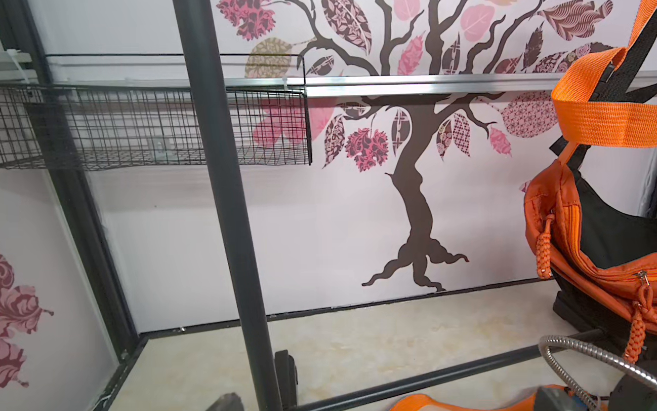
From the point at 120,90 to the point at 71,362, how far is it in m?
0.38

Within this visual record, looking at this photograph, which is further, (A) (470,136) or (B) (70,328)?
(A) (470,136)

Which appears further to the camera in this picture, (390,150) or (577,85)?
(390,150)

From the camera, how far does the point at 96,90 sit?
559mm

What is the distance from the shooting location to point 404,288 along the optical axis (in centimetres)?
73.9

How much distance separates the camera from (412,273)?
2.403ft

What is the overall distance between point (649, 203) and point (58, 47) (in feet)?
4.00

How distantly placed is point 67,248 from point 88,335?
0.447 ft

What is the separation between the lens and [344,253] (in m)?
0.70

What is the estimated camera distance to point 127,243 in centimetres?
65.1

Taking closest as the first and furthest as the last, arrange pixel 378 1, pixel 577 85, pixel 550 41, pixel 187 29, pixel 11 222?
1. pixel 187 29
2. pixel 577 85
3. pixel 11 222
4. pixel 378 1
5. pixel 550 41

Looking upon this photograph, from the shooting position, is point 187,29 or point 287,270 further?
point 287,270

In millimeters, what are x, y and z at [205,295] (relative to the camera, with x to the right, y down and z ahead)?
(-228, 162, 695)

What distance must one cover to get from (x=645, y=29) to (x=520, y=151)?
1.329 ft

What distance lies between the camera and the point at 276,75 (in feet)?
1.92

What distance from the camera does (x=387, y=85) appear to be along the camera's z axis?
587 mm

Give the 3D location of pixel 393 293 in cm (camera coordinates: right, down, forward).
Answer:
(15.0, 18.4, 73.9)

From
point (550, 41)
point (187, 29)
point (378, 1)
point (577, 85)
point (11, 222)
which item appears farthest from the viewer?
point (550, 41)

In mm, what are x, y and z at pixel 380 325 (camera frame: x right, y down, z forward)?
(104, 215, 633)

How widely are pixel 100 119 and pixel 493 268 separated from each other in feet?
2.60

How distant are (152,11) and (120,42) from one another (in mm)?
62

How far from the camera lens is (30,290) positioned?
20.48 inches

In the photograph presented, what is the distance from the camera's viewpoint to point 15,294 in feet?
1.65
